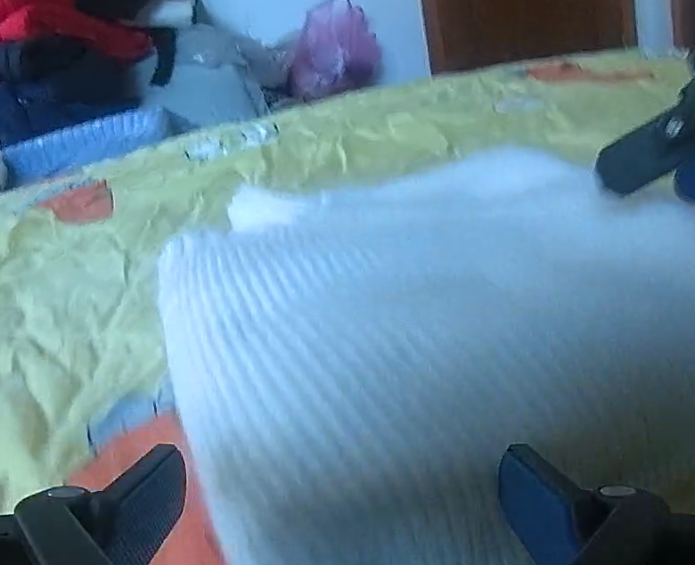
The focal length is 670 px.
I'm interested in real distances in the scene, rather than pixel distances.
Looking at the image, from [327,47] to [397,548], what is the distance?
6.726 ft

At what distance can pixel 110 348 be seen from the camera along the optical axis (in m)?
0.35

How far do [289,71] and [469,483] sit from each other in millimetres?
2085

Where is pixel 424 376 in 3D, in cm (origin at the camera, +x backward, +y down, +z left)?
(-16.2, 2.3, -1.9)

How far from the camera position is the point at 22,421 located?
29.6 centimetres

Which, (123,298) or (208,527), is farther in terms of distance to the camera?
(123,298)

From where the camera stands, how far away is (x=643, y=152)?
0.20 m

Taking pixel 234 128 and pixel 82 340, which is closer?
pixel 82 340

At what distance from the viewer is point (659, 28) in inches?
92.40

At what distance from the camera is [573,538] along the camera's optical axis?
0.10 m

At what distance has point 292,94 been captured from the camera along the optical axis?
207.9 cm

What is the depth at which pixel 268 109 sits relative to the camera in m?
1.98

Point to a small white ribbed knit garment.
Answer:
(442, 346)

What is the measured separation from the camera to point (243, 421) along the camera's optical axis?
156 millimetres

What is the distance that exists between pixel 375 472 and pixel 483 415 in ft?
0.10

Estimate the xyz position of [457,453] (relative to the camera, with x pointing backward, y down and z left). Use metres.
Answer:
(-0.149, 0.039, -0.025)

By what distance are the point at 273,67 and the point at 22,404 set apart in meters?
1.87

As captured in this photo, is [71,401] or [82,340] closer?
[71,401]
